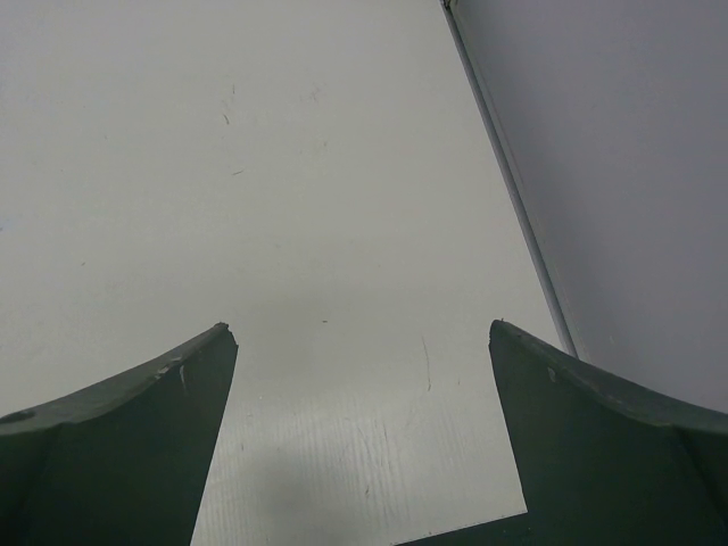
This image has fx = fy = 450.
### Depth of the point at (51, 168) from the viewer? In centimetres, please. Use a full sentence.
The point at (51, 168) lies at roughly 40.2 cm from the camera.

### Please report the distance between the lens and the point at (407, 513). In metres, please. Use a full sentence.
Relative to the camera, the point at (407, 513) sits at a depth of 0.341 m.

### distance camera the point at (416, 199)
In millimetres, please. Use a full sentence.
The estimated depth of the point at (416, 199) from the camera is 457 mm.

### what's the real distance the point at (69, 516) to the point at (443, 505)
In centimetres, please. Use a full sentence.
In the real scene, the point at (69, 516) and the point at (443, 505) are separated by 33.0 cm, point to point.

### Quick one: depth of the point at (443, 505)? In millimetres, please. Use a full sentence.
The camera sees the point at (443, 505) at a depth of 347 mm.

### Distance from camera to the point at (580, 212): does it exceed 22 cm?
Yes.

